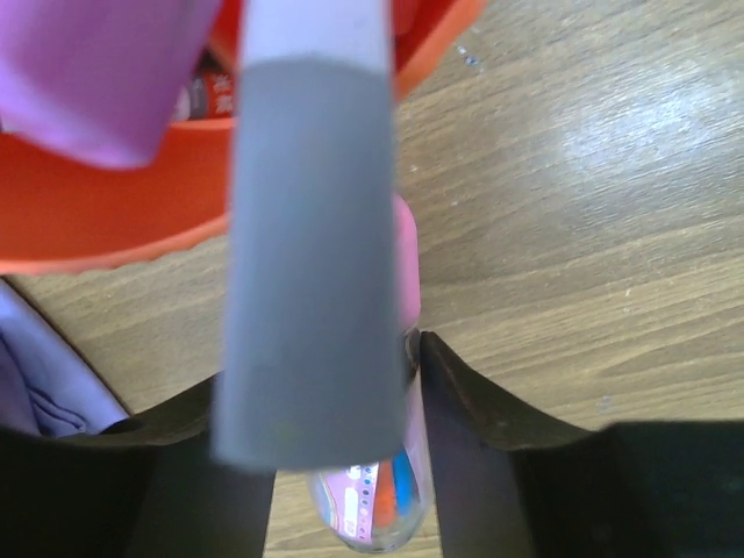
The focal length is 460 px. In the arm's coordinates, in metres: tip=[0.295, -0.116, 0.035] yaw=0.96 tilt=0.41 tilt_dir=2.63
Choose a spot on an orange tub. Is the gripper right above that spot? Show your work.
Orange tub: at (71, 215)
Spot straight below the gripper: (360, 307)
Offset right in the image ≈ -0.033 m
Offset up in the image ≈ 0.065 m
Image right, in the arm's axes = (cos(yaw), sin(yaw)) = (cos(0.96), sin(0.96)) = (0.574, 0.819)
Image up, in the arm's axes = (-sin(yaw), cos(yaw)) = (-0.819, 0.574)
Move = offset right * image right + offset up * image up = -0.033 * (0.574, 0.819) + 0.065 * (-0.819, 0.574) = (-0.072, 0.010) m
New position = tip + move = (0.295, -0.116) + (-0.072, 0.010) = (0.223, -0.106) m
Distance to move = sqrt((-0.072)^2 + 0.010^2) = 0.073 m
Lined up (within 0.02 m)? 0.073 >= 0.02, so no
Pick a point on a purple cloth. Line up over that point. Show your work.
Purple cloth: at (52, 395)
Spot straight below the gripper: (360, 307)
Offset right in the image ≈ -0.129 m
Offset up in the image ≈ -0.041 m
Image right, in the arm's axes = (cos(yaw), sin(yaw)) = (cos(0.96), sin(0.96)) = (0.574, 0.819)
Image up, in the arm's axes = (-sin(yaw), cos(yaw)) = (-0.819, 0.574)
Move = offset right * image right + offset up * image up = -0.129 * (0.574, 0.819) + (-0.041) * (-0.819, 0.574) = (-0.040, -0.129) m
New position = tip + move = (0.295, -0.116) + (-0.040, -0.129) = (0.255, -0.245) m
Distance to move = sqrt((-0.040)^2 + (-0.129)^2) = 0.135 m
Lined up before the move (within 0.02 m)? 0.135 >= 0.02, so no
